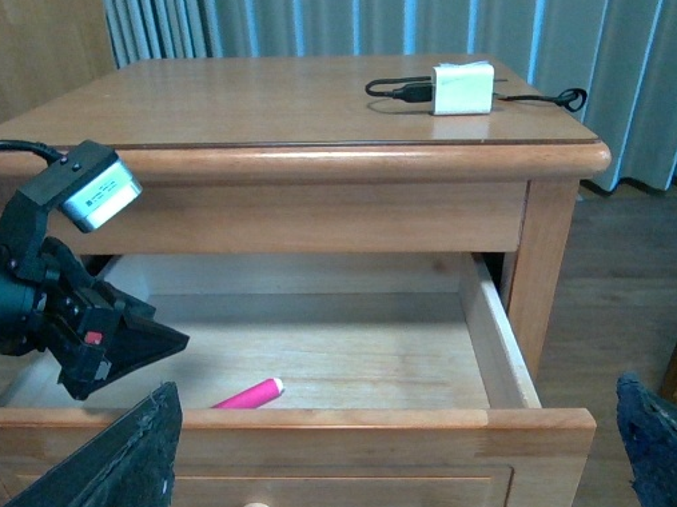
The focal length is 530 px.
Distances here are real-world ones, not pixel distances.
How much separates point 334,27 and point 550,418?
1332 mm

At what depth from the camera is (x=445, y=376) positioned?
0.450m

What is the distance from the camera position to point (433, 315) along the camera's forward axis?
20.79 inches

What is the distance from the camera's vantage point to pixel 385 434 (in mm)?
273

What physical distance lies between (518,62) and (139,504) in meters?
1.537

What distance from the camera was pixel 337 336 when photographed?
50.8cm

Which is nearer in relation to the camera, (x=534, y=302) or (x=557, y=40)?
(x=534, y=302)

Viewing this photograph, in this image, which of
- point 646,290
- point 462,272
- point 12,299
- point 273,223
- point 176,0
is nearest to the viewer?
point 12,299

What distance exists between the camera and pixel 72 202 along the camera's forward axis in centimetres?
27.4

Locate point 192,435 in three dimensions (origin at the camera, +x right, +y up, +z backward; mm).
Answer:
(-77, -97, -279)

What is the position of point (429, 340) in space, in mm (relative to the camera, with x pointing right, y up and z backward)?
(85, -82, -493)

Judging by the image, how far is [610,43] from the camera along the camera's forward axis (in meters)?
1.408

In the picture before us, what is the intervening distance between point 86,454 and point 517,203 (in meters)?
0.366

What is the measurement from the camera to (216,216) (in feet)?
1.347

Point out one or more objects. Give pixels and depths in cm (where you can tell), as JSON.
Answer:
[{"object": "black cable", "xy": [414, 92]}, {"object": "open drawer", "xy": [321, 352], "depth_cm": 49.0}]

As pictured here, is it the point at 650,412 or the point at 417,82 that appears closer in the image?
the point at 650,412

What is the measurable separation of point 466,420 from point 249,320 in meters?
0.308

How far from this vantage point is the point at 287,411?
28.2cm
